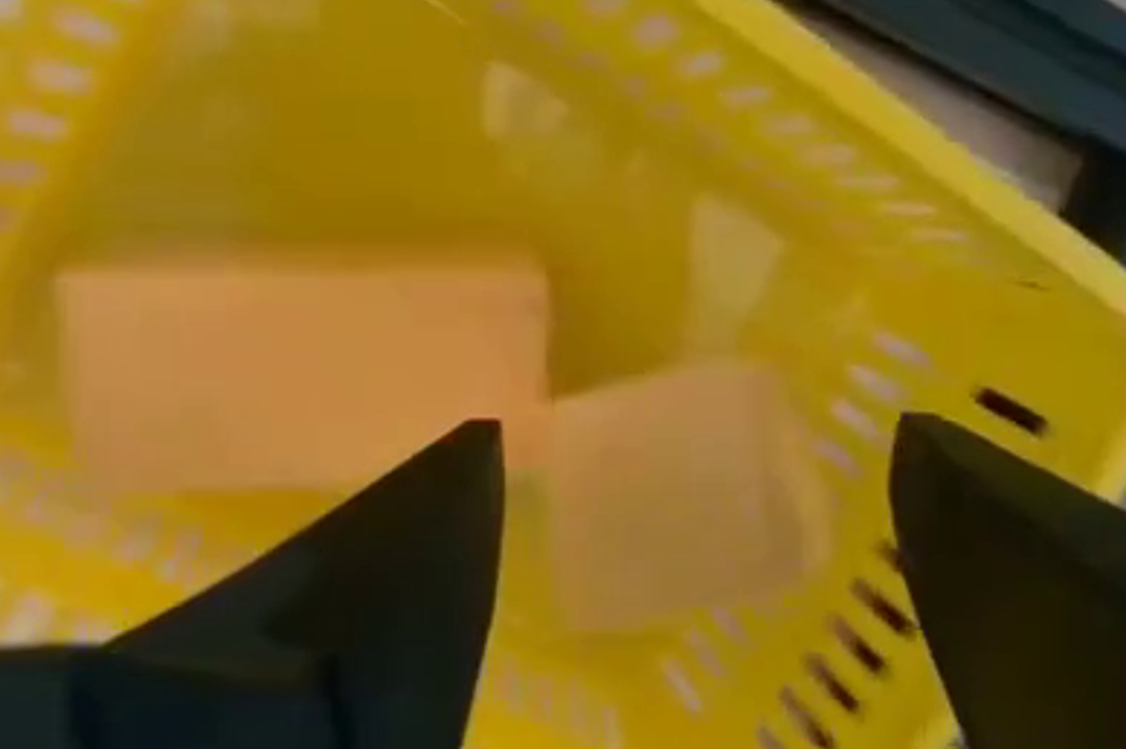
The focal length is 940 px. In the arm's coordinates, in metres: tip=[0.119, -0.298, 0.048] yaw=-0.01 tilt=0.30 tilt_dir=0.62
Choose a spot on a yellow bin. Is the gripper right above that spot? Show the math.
Yellow bin: at (222, 7)
Where the gripper would land: (599, 357)
Gap right in the image ≈ -0.056 m
Gap up in the image ≈ 0.054 m
Image right, in the arm's axes = (cos(yaw), sin(yaw)) = (cos(-0.01), sin(-0.01)) = (1.000, -0.010)
Image up, in the arm's axes = (-sin(yaw), cos(yaw)) = (0.010, 1.000)
Move = gap right * image right + gap up * image up = -0.056 * (1.000, -0.010) + 0.054 * (0.010, 1.000) = (-0.055, 0.055) m
Target = tip + move = (0.119, -0.298) + (-0.055, 0.055) = (0.064, -0.243) m
Length of the move = sqrt((-0.055)^2 + 0.055^2) = 0.078 m
Lined up (within 0.02 m)? 0.078 >= 0.02, so no
